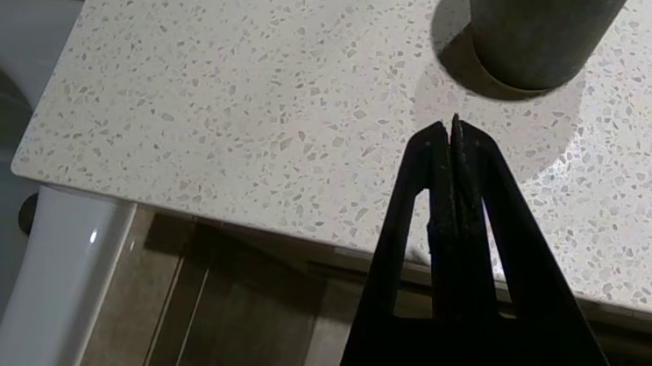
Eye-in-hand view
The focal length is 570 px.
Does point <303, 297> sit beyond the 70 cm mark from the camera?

Yep

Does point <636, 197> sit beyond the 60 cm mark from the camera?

Nope

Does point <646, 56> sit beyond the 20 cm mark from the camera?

Yep

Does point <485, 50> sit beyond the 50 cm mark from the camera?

Nope

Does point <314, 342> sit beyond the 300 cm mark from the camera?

Nope

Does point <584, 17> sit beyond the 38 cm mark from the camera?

Nope

